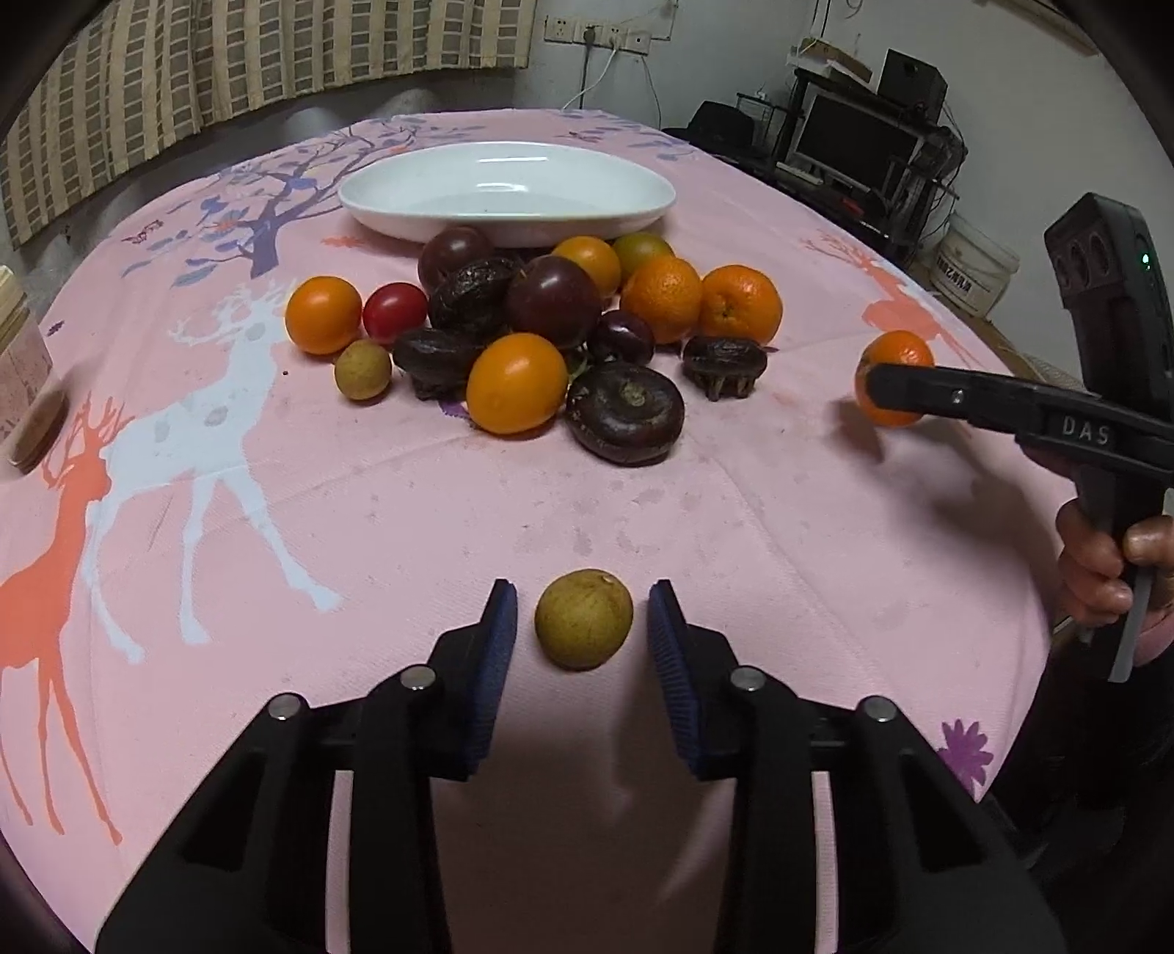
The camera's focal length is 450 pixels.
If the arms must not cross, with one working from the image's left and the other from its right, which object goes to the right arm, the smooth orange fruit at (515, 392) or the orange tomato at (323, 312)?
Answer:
The smooth orange fruit.
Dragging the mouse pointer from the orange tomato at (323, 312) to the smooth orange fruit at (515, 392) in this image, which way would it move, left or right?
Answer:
Right.
